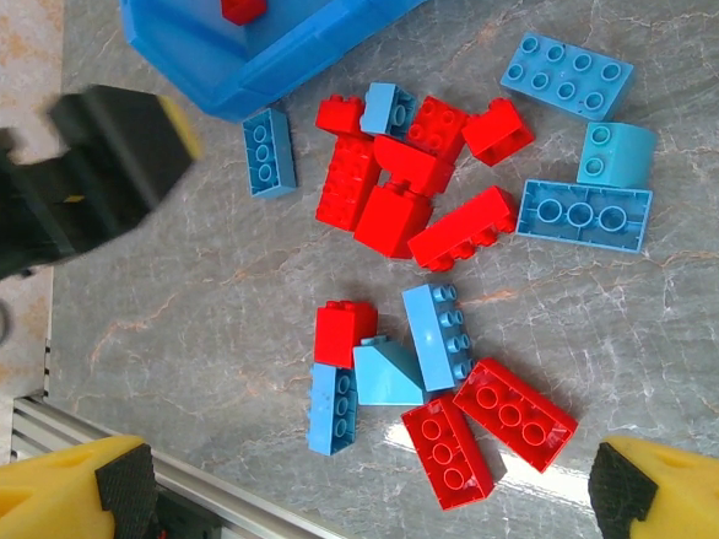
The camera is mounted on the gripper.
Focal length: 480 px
As the camera sees it, on which side, left or right, is the light blue brick at (x=442, y=341) free to be touched without a sideways swipe also catching the outer blue brick at (x=587, y=84)? Left.
Asked to hand over the left-hand one of the two as seen in the picture, which would you give, the outer blue brick at (x=587, y=84) or the light blue brick at (x=442, y=341)? The light blue brick.
Reading the photo row by row from the bottom, which of the red lego at (x=493, y=397) or the outer blue brick at (x=587, y=84) would you reach first? The red lego.
With y measured upward from the image's bottom edge, which of the outer blue brick at (x=587, y=84) or the light blue brick at (x=442, y=341) comes first when sorting by y descending? The outer blue brick.
